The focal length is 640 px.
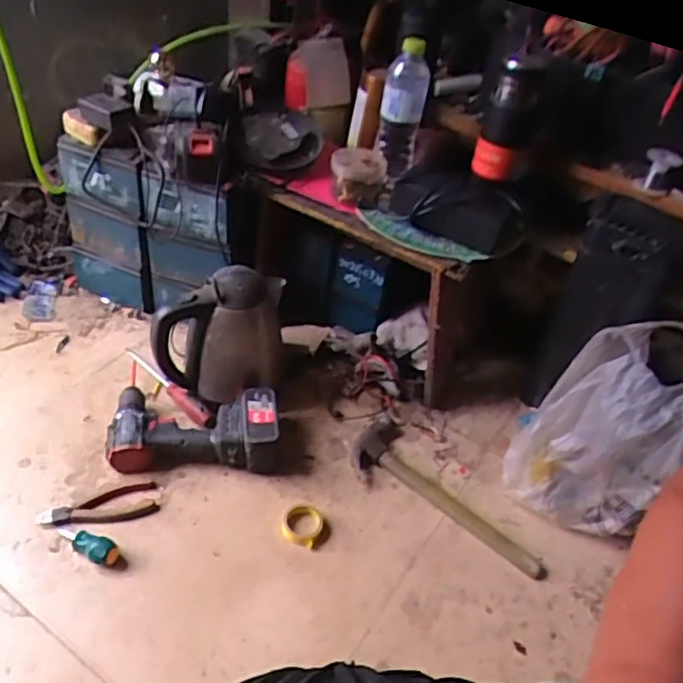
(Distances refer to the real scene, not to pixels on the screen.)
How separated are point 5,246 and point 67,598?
0.790 metres

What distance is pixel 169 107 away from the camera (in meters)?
1.043

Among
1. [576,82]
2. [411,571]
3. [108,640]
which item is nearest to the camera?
[108,640]

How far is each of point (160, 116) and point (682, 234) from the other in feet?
2.734

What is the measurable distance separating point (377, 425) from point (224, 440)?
10.40 inches

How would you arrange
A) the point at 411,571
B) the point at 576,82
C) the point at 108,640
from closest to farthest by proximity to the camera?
the point at 108,640 → the point at 411,571 → the point at 576,82

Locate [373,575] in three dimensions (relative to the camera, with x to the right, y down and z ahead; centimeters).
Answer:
(4.4, 31.8, 87.0)

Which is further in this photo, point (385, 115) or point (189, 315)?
point (385, 115)

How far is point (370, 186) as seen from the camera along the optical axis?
106.3 cm

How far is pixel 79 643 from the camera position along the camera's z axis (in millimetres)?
755

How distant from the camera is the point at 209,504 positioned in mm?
916

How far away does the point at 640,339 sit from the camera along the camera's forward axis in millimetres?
848

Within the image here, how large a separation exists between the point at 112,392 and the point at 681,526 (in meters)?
0.888

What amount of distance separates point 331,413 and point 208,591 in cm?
35.5

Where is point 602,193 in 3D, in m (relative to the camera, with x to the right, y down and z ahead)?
(0.424, -0.240, 1.041)

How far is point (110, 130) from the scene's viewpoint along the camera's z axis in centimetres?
99.0

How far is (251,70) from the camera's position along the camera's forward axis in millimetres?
1203

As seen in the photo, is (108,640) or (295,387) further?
(295,387)

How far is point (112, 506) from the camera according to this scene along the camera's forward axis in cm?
89.0

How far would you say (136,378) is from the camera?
3.557ft

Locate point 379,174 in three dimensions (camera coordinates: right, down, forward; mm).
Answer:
(62, -273, 1048)

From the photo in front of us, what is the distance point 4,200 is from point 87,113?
1.390 ft

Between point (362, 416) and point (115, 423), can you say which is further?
point (362, 416)
